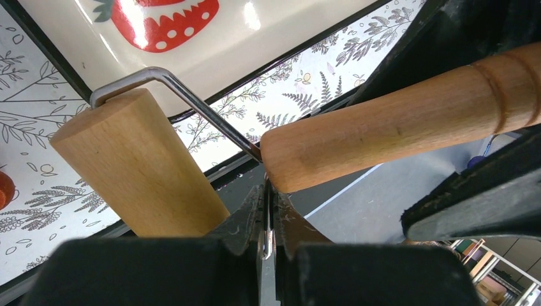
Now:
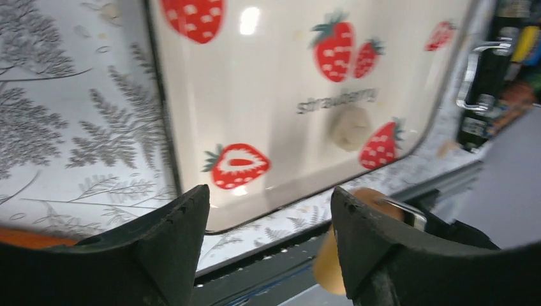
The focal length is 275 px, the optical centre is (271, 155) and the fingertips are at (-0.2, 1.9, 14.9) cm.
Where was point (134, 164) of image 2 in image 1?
out of view
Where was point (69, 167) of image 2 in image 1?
out of view
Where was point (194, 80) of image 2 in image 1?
out of view
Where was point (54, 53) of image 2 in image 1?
out of view
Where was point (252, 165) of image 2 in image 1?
[185, 3]
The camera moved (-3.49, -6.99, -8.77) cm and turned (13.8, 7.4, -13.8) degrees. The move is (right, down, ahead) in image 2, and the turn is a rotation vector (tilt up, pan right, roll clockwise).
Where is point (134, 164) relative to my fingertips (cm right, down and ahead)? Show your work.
Same point in image 1: out of view, so can't triangulate
Depth: about 19.7 cm
Right of the camera = (x - centre x) * depth / focal length = (134 - 271) * 19.7 / 275 = -9.8 cm
Down from the camera = (y - centre y) * depth / focal length = (164 - 155) * 19.7 / 275 = 0.6 cm
From the fingertips = (right, down, depth) - fingertips = (-9.8, 0.6, 19.7) - (-0.2, 1.9, 14.9) = (-9.6, -1.3, 4.8) cm
If I closed now, would that point be between the fingertips? no
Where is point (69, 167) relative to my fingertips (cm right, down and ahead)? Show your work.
Same point in image 1: out of view, so can't triangulate
Depth: about 17.5 cm
Right of the camera: about -13.0 cm
Down from the camera: about 0.7 cm
From the fingertips = (right, down, depth) - fingertips = (-13.0, 0.7, 17.5) - (-0.2, 1.9, 14.9) = (-12.8, -1.2, 2.6) cm
If I closed now, would that point be between the fingertips? no
